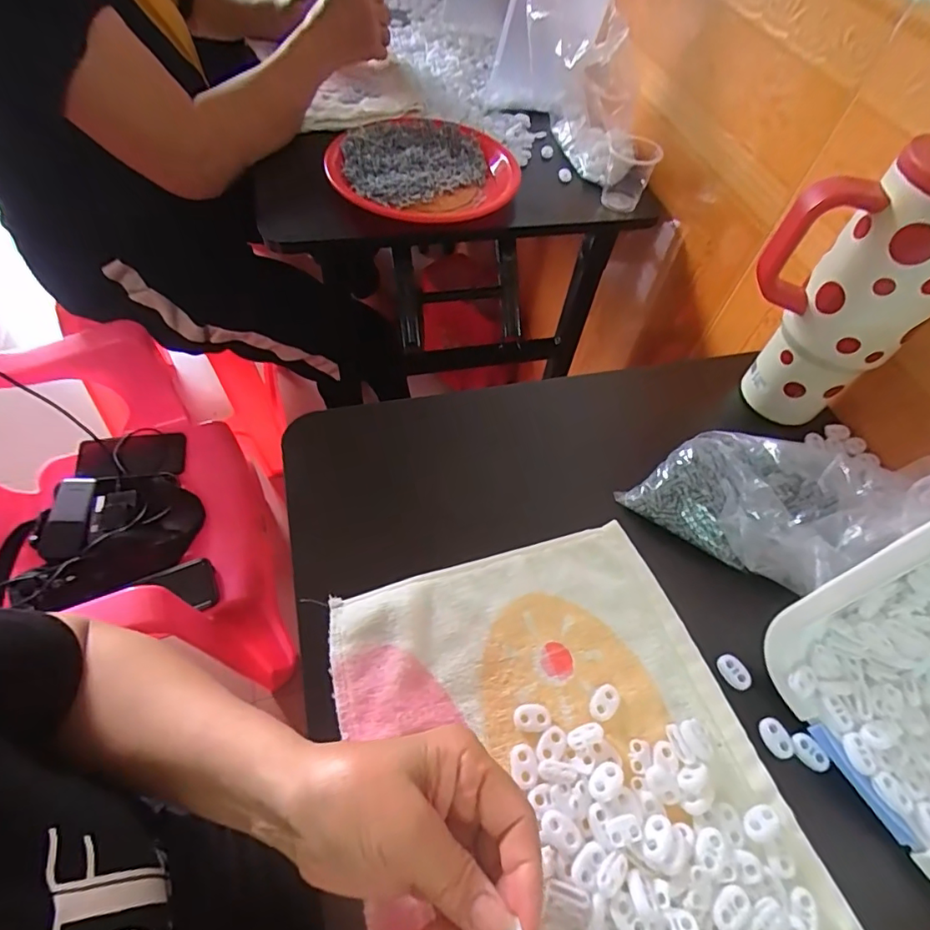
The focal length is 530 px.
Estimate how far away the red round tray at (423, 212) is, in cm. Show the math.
Endpoints: (324, 158), (520, 183)
Real size: about 24.8 cm
Size in pixels = sqrt((520 - 324)^2 + (183 - 158)^2) = 198 px
Depth = focal length * real size / size in pixels = 530 * 24.8 / 198 = 66.4 cm
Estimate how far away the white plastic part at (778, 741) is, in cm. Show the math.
Endpoints: (761, 719), (791, 758)
Real size: about 3.0 cm
Size in pixels = sqrt((791 - 761)^2 + (758 - 719)^2) = 49 px
Depth = focal length * real size / size in pixels = 530 * 3.0 / 49 = 32.4 cm
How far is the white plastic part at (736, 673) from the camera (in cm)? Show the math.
Endpoints: (720, 656), (749, 689)
Real size: about 2.9 cm
Size in pixels = sqrt((749 - 720)^2 + (689 - 656)^2) = 44 px
Depth = focal length * real size / size in pixels = 530 * 2.9 / 44 = 34.9 cm
